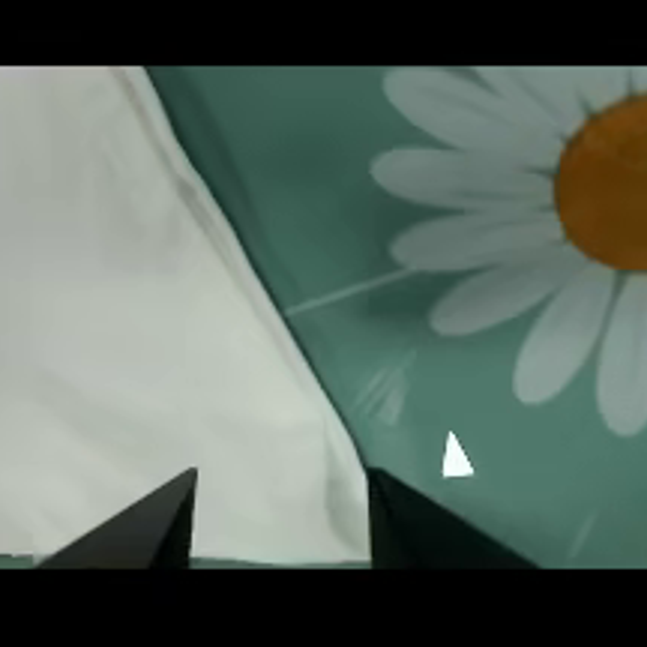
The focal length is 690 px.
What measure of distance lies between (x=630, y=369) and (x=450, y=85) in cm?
8.1

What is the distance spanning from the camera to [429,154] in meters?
0.169

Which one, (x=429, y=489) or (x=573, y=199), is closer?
(x=573, y=199)

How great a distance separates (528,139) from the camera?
157 millimetres

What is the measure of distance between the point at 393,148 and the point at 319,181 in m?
0.024

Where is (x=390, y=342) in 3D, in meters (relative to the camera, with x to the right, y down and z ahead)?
(0.020, 0.006, 0.204)

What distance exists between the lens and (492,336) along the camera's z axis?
0.187m

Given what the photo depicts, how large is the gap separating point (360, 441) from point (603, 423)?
0.077 meters

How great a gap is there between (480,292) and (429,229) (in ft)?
0.069

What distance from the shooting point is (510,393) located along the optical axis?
19.3 centimetres

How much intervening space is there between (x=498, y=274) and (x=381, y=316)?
38 mm

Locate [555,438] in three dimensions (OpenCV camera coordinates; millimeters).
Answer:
(64, 32, 194)

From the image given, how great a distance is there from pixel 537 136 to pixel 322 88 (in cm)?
5.3

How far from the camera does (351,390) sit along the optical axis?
22.1 cm

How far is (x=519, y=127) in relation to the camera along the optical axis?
15.7 cm

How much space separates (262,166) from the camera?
0.194m

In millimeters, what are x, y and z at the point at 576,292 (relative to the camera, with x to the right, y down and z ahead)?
(60, -7, 169)

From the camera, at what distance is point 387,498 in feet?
0.565

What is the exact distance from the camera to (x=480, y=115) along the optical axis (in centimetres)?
15.9
